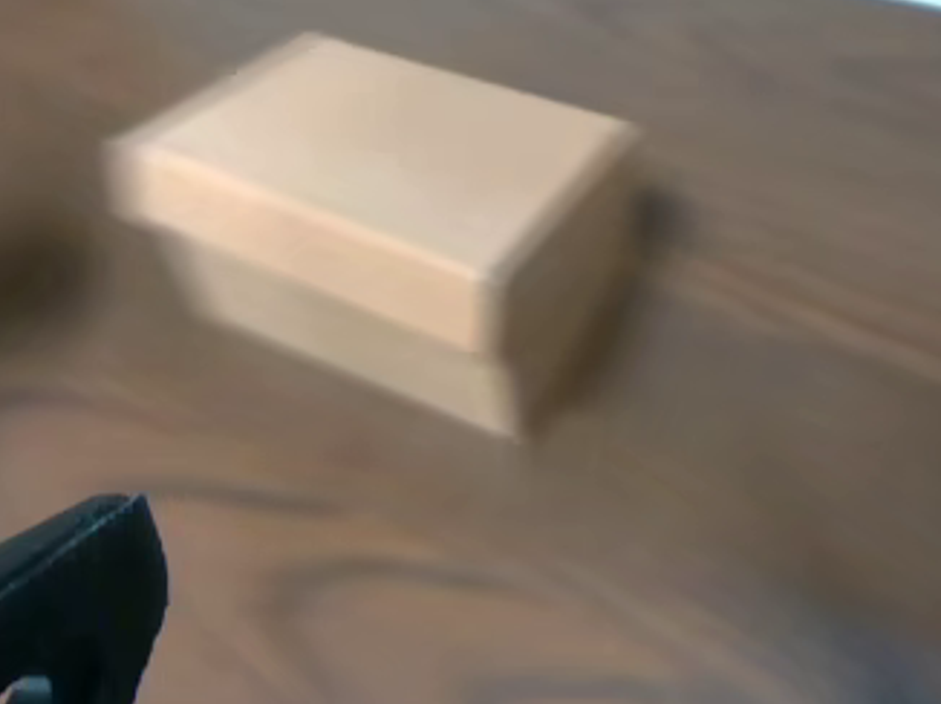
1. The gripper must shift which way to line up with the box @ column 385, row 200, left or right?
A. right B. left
B
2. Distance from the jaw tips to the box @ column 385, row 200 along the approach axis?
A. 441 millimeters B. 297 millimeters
B
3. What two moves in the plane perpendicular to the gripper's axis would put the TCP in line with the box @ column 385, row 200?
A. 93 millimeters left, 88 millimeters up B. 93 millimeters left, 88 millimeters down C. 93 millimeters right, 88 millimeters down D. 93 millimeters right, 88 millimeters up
B
